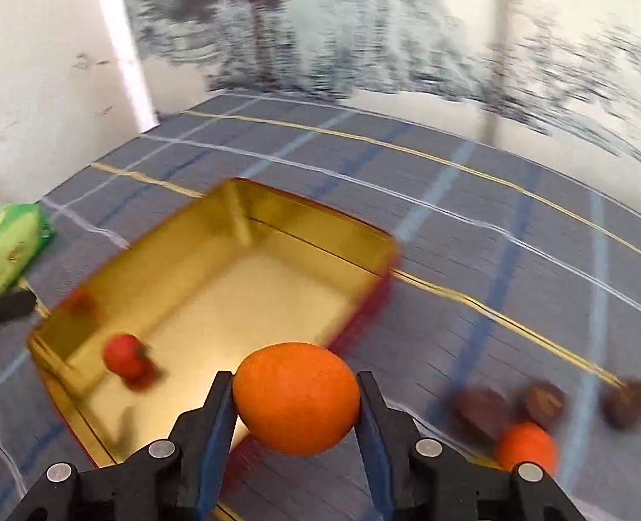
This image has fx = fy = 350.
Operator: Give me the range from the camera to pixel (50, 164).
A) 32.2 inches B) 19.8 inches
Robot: A) 32.2 inches
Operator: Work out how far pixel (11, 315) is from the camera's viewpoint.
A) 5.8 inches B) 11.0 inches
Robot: A) 5.8 inches
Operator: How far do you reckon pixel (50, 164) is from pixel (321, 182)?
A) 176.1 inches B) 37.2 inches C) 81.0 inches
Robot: B) 37.2 inches
